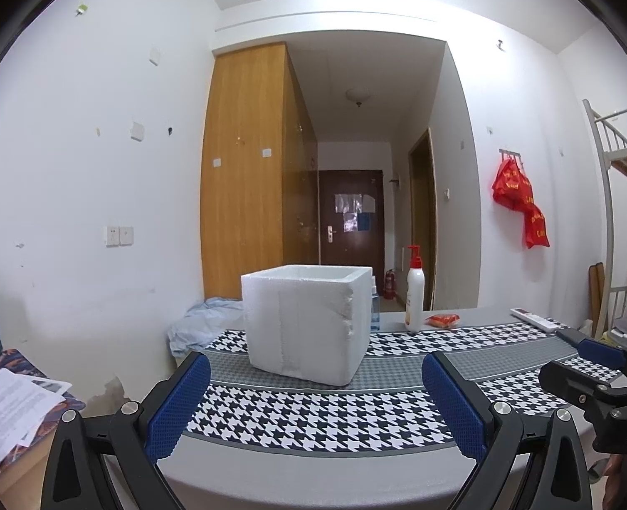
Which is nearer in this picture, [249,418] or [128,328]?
[249,418]

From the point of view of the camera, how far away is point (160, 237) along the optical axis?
1.222 meters

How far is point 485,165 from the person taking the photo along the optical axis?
1324 mm

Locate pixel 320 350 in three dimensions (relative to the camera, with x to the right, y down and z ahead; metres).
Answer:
(0.010, 0.136, 0.350)

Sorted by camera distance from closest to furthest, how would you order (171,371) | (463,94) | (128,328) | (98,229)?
(98,229) < (128,328) < (171,371) < (463,94)

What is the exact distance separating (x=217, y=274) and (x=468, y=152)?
1938 millimetres

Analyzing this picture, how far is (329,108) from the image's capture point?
2832mm

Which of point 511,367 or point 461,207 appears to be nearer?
point 511,367

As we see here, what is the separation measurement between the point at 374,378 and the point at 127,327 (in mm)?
1122

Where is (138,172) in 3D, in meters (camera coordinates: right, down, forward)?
(-0.868, -0.433, 1.017)

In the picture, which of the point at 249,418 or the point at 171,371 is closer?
the point at 249,418

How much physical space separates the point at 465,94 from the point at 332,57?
119.3 cm

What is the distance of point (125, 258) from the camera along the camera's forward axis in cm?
95.3

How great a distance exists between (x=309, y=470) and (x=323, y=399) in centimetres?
13.0

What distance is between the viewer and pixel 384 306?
3.403m

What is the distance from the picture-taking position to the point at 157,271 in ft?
3.910

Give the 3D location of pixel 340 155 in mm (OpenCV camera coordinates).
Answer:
(447, -1672, 4038)

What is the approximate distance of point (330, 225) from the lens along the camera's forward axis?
13.498 ft

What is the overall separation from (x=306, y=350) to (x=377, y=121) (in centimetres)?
354.4

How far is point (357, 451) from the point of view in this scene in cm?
20.8

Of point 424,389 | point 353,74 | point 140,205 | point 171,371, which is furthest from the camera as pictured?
point 353,74

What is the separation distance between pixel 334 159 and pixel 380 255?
175.4 cm

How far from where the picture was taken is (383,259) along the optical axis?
4.059 m
